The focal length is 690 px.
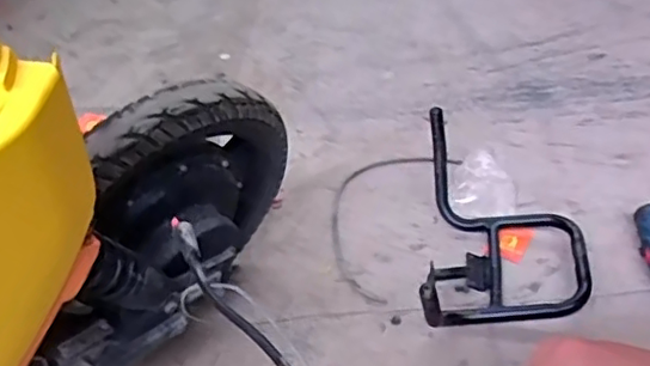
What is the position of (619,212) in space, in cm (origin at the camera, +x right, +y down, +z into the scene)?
(42.5, 4.2, 99.8)

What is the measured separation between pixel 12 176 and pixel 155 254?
0.323m

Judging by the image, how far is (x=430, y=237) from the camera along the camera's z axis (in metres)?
1.001

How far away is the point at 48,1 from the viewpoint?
1735 mm

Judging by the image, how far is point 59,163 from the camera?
43.9cm

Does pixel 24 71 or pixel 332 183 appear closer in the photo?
pixel 24 71

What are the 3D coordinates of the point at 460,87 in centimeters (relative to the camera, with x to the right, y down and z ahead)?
(24.9, -17.4, 126.6)

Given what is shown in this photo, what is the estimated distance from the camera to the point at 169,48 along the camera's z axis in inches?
57.67

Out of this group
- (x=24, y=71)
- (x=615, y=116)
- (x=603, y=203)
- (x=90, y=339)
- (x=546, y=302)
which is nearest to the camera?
(x=24, y=71)

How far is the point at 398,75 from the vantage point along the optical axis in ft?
4.324

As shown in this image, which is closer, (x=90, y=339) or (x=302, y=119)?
(x=90, y=339)

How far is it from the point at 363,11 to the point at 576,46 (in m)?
0.469

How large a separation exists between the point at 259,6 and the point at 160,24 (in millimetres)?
227

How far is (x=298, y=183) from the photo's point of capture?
1104mm

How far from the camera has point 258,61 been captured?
1415mm

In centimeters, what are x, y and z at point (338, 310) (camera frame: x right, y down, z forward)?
(1.8, 16.8, 90.9)

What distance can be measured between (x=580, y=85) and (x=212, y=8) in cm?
83.5

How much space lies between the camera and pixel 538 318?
2.785 feet

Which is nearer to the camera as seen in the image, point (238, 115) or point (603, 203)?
point (238, 115)

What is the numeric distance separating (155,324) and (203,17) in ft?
3.382

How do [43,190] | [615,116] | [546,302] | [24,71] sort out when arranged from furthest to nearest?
1. [615,116]
2. [546,302]
3. [43,190]
4. [24,71]

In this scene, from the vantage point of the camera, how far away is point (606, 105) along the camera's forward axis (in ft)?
3.916
